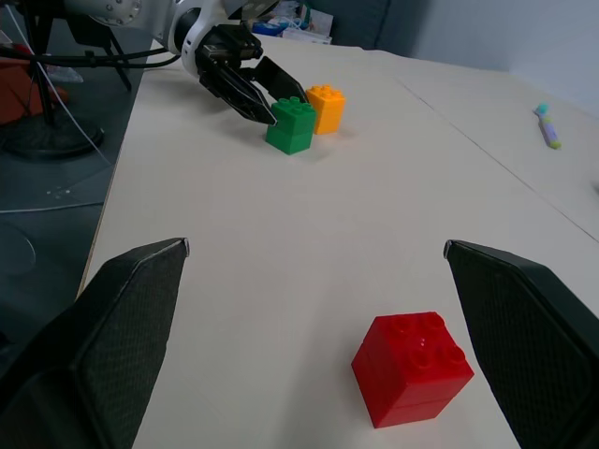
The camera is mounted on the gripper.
<question>What's the z-distance of point x=357, y=370 from the camera in metres? Digits only.</question>
<answer>0.171</answer>
<question>From the camera, how far is point x=324, y=405 in metres? Digits only.</question>
<answer>0.160</answer>
<question>What's the depth to point x=145, y=99 in metres? Digits only.</question>
<answer>0.368</answer>
<question>What's the distance from my viewpoint to point x=547, y=108 in metres? Digits only.</question>
<answer>0.613</answer>
<question>Find the depth of point x=347, y=365. (Unit: metres) Digits only.</question>
<answer>0.177</answer>
